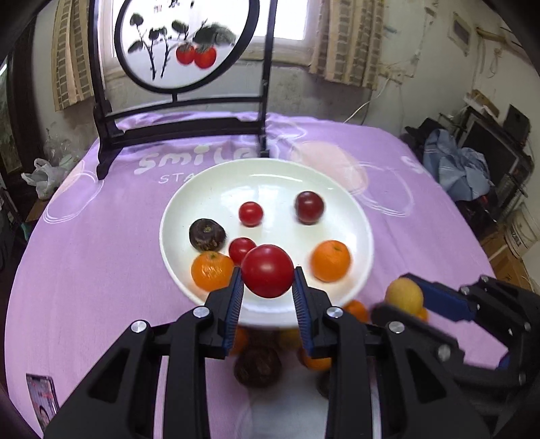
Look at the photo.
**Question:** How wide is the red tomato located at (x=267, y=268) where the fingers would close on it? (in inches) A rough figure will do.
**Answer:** Approx. 1 in

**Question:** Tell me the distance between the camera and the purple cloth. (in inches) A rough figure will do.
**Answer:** Approx. 8 in

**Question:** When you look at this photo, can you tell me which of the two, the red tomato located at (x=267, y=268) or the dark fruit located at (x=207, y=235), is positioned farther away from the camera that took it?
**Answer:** The dark fruit

